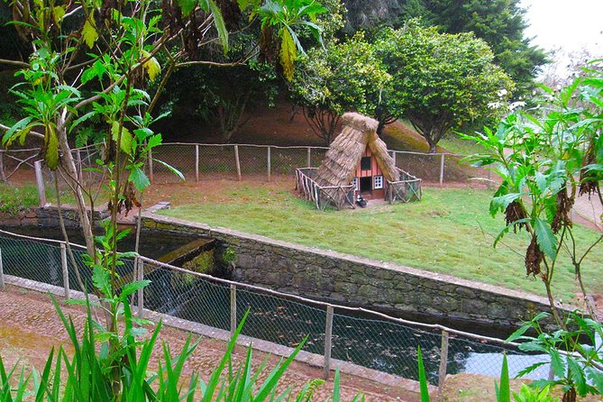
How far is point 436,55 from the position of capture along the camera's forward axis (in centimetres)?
1819

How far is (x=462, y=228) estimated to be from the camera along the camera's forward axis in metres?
12.6

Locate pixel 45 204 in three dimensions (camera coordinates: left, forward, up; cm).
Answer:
(686, 1347, -8)

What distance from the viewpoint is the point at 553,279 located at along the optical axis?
9.62 meters

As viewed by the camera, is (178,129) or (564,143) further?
(178,129)

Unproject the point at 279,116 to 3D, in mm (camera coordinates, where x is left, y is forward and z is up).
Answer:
(1005, 23344, 3916)

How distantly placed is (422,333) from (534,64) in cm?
2067

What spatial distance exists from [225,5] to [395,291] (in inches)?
336

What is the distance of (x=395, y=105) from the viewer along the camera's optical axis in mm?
18156

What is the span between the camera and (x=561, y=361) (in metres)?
2.94

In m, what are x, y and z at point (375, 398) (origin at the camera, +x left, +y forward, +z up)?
(-0.80, 5.41, -2.13)

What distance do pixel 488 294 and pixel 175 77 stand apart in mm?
12563

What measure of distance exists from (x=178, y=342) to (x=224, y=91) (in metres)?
13.7

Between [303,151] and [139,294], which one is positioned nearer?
[139,294]

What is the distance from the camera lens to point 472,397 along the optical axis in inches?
203

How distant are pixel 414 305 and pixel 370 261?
1.16 m

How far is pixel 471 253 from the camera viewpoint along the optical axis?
10820 millimetres

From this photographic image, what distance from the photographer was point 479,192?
16.8 m

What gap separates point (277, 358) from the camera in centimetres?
608

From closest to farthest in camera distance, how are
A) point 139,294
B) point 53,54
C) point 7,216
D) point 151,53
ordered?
point 151,53 < point 53,54 < point 139,294 < point 7,216

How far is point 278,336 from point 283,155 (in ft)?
35.5

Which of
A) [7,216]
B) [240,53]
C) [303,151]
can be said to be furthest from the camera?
[303,151]

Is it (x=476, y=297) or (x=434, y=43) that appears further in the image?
(x=434, y=43)
